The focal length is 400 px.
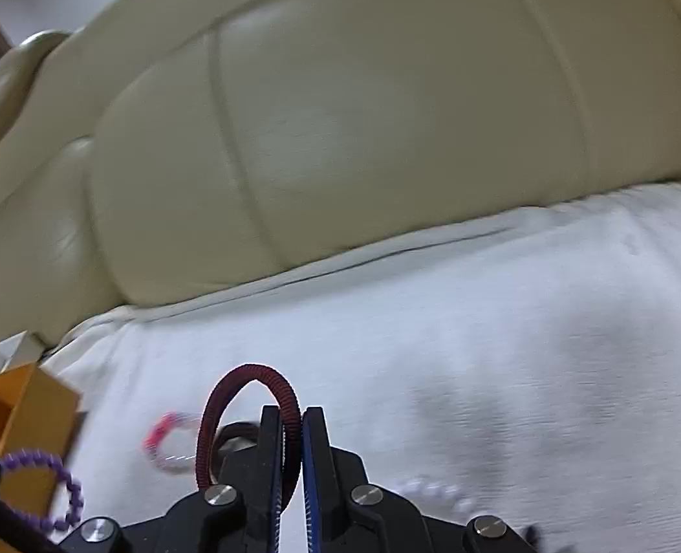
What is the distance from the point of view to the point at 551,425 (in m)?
0.168

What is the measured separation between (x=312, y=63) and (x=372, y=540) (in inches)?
12.46

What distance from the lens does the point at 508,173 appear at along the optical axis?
0.919ft

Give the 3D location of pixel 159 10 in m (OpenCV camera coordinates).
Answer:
(-0.220, -0.361, 0.399)

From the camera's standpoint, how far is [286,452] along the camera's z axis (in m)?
0.116

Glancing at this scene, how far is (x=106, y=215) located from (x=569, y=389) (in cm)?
47.2

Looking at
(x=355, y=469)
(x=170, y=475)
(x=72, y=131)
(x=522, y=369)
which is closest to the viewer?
(x=355, y=469)

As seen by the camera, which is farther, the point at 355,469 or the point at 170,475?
the point at 170,475

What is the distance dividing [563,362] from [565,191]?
0.157m

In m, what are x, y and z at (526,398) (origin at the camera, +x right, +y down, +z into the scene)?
(0.099, 0.060, 0.185)

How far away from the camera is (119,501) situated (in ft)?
0.714

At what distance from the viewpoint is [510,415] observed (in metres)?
0.182

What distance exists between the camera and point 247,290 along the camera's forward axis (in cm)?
34.9

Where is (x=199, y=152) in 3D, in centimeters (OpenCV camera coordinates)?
(-12.1, -11.3, 32.5)

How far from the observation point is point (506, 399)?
0.621 ft

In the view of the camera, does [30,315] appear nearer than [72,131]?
Yes

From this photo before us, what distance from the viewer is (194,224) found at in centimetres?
34.3

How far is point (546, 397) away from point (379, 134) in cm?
21.1

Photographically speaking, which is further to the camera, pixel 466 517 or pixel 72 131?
pixel 72 131

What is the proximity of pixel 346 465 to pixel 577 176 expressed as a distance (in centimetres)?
29.1

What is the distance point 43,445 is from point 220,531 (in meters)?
0.304

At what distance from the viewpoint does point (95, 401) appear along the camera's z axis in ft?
1.052

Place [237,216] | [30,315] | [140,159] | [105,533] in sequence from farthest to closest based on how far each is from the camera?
[30,315] > [140,159] > [237,216] > [105,533]
